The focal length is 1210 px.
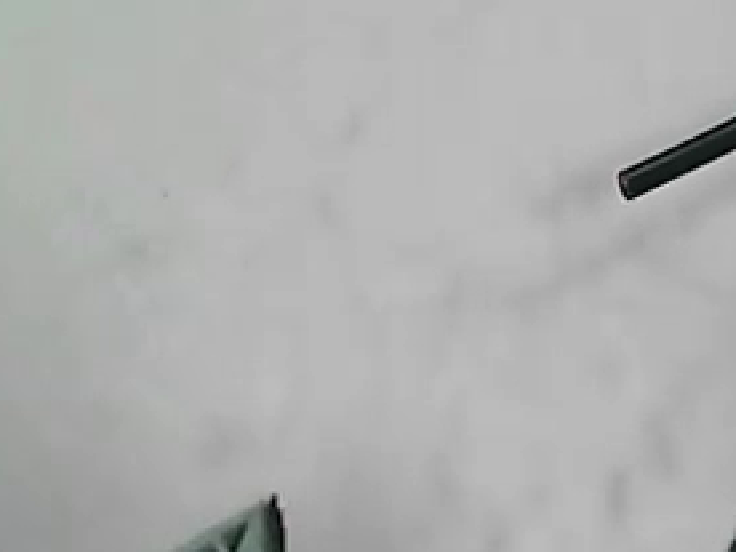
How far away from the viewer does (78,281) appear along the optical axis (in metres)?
0.214

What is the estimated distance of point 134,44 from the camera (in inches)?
9.32

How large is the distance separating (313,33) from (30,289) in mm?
72

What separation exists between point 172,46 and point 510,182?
0.237 ft

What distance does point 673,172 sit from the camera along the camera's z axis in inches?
7.87

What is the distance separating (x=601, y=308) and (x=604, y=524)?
0.036 meters

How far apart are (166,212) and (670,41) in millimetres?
97

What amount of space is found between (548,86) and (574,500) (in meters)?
0.077

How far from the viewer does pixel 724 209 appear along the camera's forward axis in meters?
0.208

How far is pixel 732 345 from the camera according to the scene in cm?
19.8

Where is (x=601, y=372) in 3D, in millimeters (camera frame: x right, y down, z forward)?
(38, 16, 198)

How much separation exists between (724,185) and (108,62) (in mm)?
117

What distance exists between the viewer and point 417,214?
0.214 m

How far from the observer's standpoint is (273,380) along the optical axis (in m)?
0.202

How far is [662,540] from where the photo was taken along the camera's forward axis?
7.28 inches

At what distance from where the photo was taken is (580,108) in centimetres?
22.0

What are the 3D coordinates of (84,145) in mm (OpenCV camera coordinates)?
(-54, -25, 227)

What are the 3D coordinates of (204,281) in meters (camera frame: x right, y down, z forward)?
(-0.029, 0.001, 0.212)
